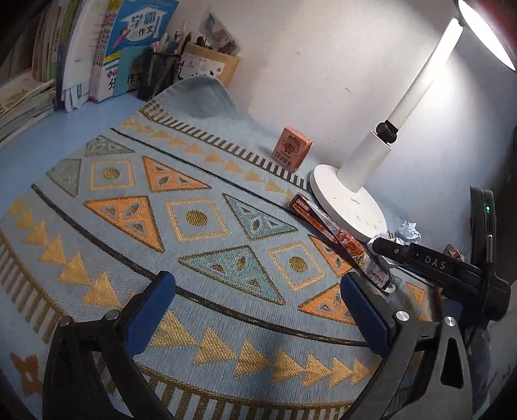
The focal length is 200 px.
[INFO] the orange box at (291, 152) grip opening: 0.046 metres
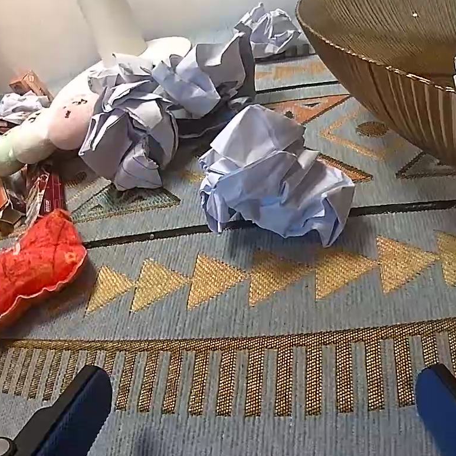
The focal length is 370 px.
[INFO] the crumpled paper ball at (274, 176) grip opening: 0.064 metres
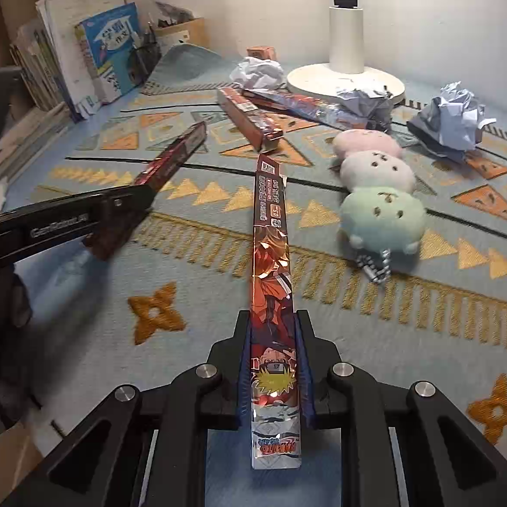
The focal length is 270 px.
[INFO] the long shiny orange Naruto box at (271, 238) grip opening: 0.019 metres
